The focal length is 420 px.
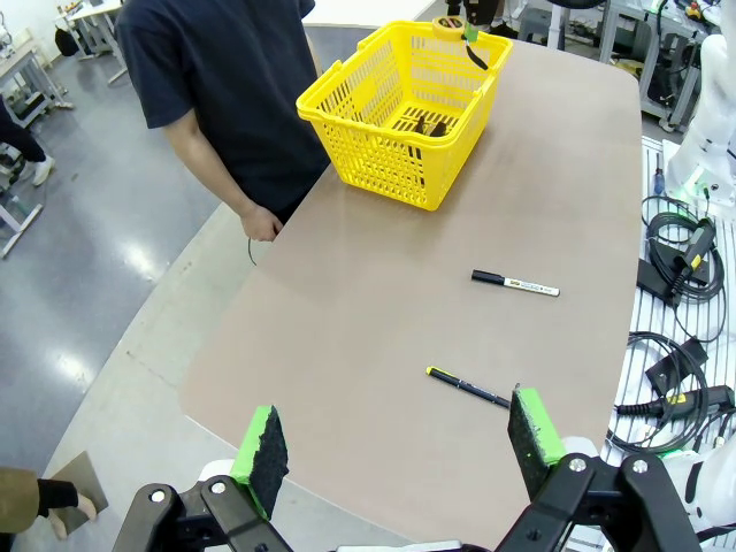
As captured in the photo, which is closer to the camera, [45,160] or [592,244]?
[592,244]

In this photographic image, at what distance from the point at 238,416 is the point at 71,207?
259.2 centimetres

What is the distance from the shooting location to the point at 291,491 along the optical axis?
48.54 inches

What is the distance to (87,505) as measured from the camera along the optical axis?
1236 millimetres

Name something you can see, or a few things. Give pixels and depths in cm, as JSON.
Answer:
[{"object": "table", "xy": [380, 378], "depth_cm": 55.8}]

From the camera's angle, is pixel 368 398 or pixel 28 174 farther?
pixel 28 174

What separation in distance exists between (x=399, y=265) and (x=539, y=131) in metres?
0.439

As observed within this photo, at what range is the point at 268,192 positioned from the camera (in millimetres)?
889

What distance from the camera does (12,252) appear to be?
7.149ft

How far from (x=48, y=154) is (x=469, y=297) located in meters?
3.784

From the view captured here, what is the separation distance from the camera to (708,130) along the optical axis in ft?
2.232

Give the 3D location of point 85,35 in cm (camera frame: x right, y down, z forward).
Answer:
(-329.6, -287.2, 345.5)

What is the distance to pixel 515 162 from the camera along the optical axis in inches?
28.97

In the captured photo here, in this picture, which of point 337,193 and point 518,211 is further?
point 337,193

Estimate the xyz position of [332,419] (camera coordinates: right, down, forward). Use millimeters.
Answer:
(-45, 186, 536)

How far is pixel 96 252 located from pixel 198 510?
245.8 cm

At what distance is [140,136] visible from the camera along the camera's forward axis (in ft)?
8.442

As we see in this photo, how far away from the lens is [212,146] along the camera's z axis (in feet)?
2.575
